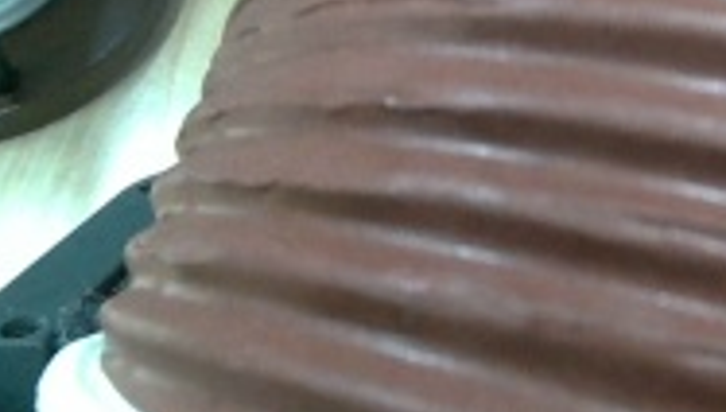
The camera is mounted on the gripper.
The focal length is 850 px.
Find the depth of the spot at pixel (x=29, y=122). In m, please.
~0.218 m
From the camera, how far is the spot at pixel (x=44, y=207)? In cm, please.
~21.4 cm
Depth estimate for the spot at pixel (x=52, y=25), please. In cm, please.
~21.8 cm
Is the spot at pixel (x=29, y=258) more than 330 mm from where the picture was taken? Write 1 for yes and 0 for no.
0
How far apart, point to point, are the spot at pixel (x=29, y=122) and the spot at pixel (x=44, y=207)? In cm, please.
~2.1 cm
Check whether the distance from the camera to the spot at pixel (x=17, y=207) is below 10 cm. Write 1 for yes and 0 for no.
0
